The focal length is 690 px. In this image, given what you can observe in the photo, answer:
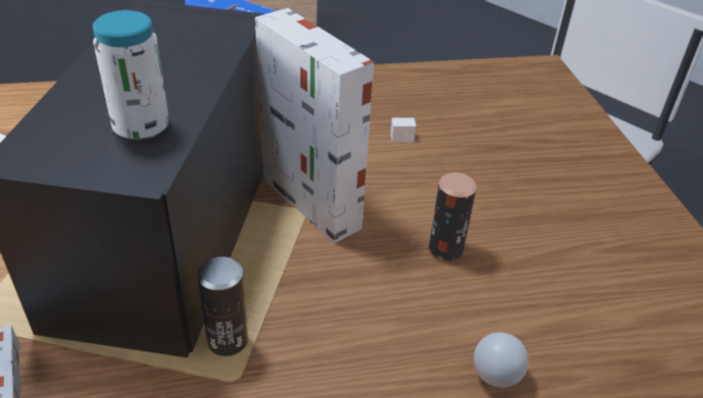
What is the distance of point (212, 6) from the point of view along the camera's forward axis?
1.19m

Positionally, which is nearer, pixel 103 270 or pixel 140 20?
pixel 140 20

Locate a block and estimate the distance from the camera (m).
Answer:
[403,130], 1.247 m

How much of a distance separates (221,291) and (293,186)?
31.9 centimetres

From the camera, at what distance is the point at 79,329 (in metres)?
0.87

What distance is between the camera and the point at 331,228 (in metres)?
1.04

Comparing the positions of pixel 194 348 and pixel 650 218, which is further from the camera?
pixel 650 218

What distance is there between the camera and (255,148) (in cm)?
108.8

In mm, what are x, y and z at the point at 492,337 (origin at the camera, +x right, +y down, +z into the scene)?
(174, 171, 847)

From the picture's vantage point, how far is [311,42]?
92.2 centimetres

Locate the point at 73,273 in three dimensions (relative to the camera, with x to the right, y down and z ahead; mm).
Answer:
(-324, 86, 802)

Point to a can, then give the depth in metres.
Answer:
(223, 306), 0.814 metres

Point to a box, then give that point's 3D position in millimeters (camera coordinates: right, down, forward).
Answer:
(314,120), at (-51, -109, 954)

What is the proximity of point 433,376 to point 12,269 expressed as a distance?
20.76 inches

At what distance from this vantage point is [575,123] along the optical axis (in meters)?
1.34

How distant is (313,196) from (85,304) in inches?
14.23

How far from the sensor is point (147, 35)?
71.7 cm

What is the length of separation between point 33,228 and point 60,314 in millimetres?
147

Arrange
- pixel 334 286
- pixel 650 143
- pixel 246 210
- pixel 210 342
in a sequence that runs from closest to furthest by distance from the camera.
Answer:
1. pixel 210 342
2. pixel 334 286
3. pixel 246 210
4. pixel 650 143

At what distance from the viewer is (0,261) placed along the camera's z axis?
3.258ft

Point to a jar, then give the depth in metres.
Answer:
(131, 74), 0.724 metres
